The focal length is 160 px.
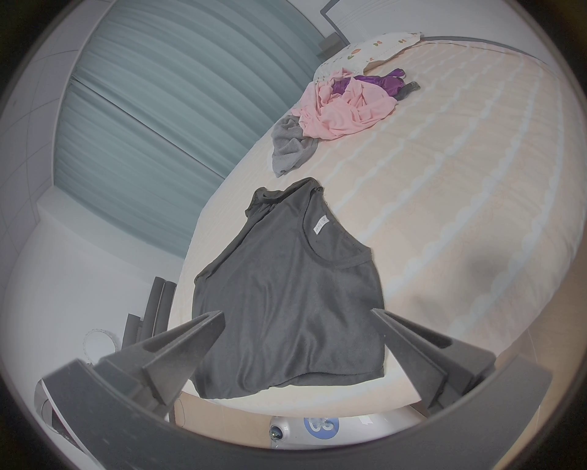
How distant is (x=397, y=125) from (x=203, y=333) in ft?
1.314

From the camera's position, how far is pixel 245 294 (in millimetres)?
321

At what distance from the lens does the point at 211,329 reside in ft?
0.249

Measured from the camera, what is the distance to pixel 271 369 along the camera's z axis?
7.24 inches

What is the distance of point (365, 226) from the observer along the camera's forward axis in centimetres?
20.8

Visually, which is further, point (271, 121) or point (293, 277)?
point (271, 121)

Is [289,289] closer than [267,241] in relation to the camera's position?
Yes

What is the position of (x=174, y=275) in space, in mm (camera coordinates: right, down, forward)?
(-1848, 620, 2065)

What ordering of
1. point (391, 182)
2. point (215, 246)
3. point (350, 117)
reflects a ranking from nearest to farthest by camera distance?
point (391, 182), point (350, 117), point (215, 246)

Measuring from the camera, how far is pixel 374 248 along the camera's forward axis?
0.607ft

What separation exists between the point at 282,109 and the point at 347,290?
1.624 metres

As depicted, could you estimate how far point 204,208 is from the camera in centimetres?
140.1

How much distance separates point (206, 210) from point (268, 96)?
1154 millimetres

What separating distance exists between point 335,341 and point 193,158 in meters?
1.843

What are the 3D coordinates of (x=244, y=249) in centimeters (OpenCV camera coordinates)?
(-12.9, 3.7, 40.7)

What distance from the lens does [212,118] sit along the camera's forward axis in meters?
1.149

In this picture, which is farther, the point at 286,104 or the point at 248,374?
the point at 286,104

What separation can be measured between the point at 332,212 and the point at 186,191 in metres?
1.913

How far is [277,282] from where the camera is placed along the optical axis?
0.272 metres

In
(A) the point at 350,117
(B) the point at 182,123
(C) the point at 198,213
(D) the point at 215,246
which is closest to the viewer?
(A) the point at 350,117

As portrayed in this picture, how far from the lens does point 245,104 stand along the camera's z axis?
113.2 centimetres

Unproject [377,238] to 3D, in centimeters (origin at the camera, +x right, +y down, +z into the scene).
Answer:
(10.8, 0.4, 18.8)

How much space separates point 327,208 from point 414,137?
20.0 centimetres
